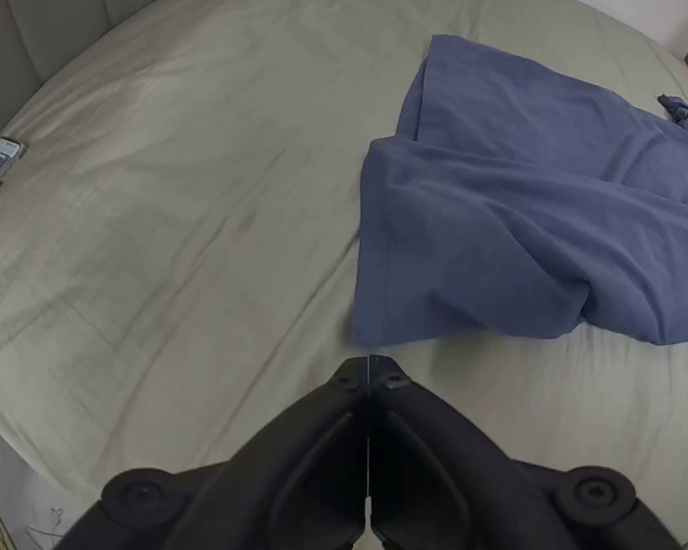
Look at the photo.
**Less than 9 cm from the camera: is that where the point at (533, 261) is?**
No

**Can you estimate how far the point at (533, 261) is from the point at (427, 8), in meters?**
0.422 m

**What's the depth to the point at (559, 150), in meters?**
0.237 m

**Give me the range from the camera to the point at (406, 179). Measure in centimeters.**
20.9 cm

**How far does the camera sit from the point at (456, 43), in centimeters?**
29.6 cm

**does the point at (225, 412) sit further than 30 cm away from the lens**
No

